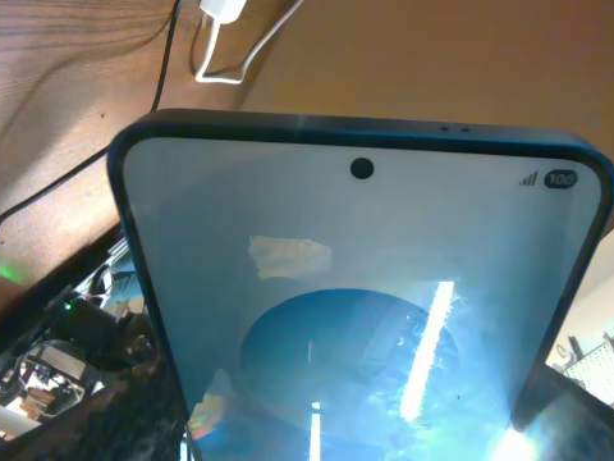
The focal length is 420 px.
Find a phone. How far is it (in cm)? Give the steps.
Position in the image: (362, 249)
Edge pixels: (140, 281), (570, 302)
Span in pixels = √((570 − 140)² + (302 − 281)²) = 431 px
Physical span ≈ 8.0 cm
Distance = focal length × physical span ÷ span in pixels = 420 × 8.0 ÷ 431 = 7.8 cm
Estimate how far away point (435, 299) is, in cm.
7.7
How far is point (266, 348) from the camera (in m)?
0.083
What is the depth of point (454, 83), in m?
0.777
